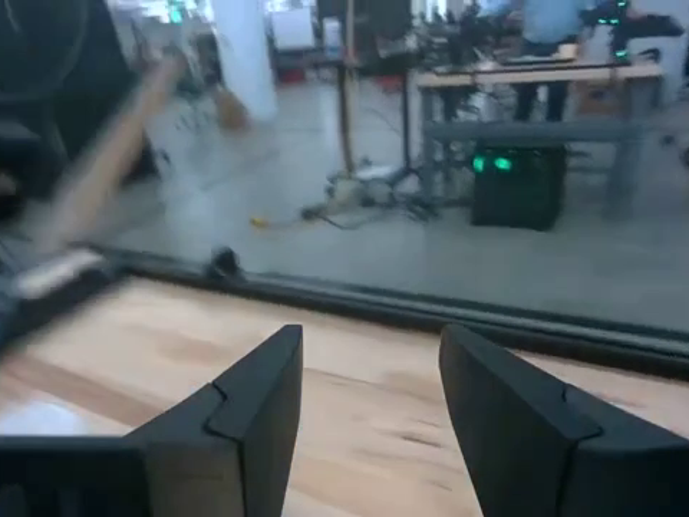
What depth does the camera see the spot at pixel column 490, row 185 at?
Around 2.82m
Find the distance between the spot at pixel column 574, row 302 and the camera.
Around 2.09m
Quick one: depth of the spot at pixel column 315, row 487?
Around 0.35m
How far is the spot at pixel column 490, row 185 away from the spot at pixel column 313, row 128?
Around 2.12m
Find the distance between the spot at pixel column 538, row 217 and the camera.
Around 2.77m
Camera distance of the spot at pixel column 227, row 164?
Around 4.72m
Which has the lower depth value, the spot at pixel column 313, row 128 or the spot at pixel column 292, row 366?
The spot at pixel column 292, row 366
